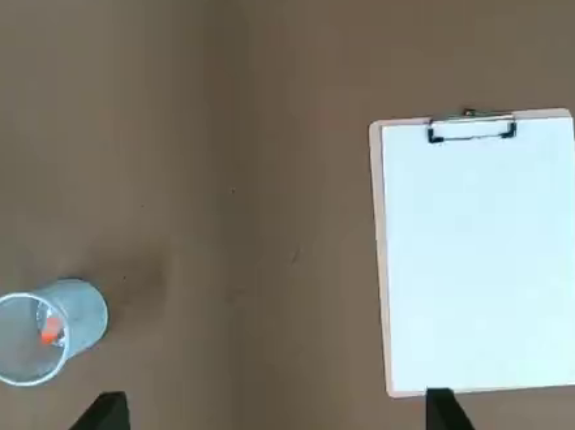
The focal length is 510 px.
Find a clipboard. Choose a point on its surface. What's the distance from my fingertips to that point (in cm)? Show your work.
Where the fingertips would meet: at (281, 392), depth ≈ 15.6 cm
Clipboard: at (473, 186), depth ≈ 56.1 cm
Forward = object depth − fingertip depth = 56.1 − 15.6 = 40.5 cm
Right of the fingertips ≈ 19.2 cm
Down from the fingertips ≈ -8.7 cm
Straight-line distance = √(forward² + right² + down²) = √(40.5² + 19.2² + (-8.7)²) = 45.7 cm
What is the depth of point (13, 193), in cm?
56.5
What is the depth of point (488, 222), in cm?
56.3
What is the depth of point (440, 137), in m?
0.556
